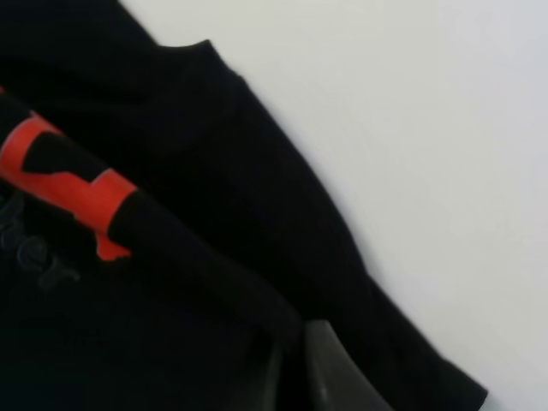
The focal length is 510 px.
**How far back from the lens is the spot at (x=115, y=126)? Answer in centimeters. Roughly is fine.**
20 centimeters

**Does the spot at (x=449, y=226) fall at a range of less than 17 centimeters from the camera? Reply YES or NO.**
NO

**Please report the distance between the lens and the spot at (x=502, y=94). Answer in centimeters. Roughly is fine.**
22 centimeters

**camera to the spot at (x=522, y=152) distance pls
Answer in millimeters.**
217 millimeters

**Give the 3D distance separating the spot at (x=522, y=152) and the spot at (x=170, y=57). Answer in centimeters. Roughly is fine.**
15 centimeters

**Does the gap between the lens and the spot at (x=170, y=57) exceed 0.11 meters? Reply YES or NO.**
YES

